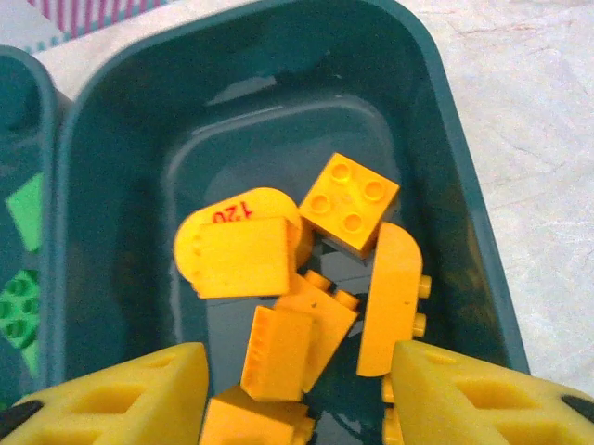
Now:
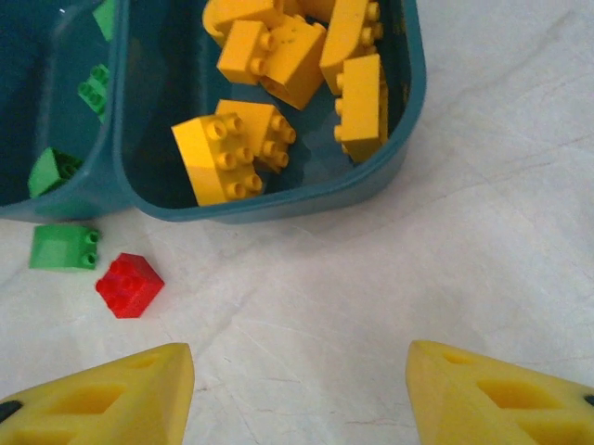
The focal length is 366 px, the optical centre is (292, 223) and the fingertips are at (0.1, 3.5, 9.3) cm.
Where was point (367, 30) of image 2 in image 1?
[420, 319]
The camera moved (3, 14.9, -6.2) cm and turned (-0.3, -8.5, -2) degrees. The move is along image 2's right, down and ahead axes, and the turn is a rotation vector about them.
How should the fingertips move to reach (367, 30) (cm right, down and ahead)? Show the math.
Same point in image 1: (420, 319)
Lens distortion: small
With the camera's turn undone = (420, 319) rotated by (0.3, 8.5, 2) degrees = (481, 329)
Disparity in y = 329 − 30 = 299 px
Pixels from centre = 329 − 223 = 106 px
Depth = (focal length × move down − pixels from centre × move ahead) / disparity = (366 × 14.9 − 106 × (-6.2)) / 299 = (5453.4 − (-657.2)) / 299 = 6110.6 / 299 = 20.4 cm
Right of the camera = (x − centre x) × depth / focal length = (367 − 292) × 20.4 / 366 = 4.2 cm
Down from the camera = (y − centre y) × depth / focal length = (30 − 223) × 20.4 / 366 = -10.8 cm
Offset = (right, down, depth) − fingertips = (4.2, -10.8, 20.4) − (0.1, 3.5, 9.3) = (4.1, -14.3, 11.1) cm
If I closed now, would that point be between the fingertips? no
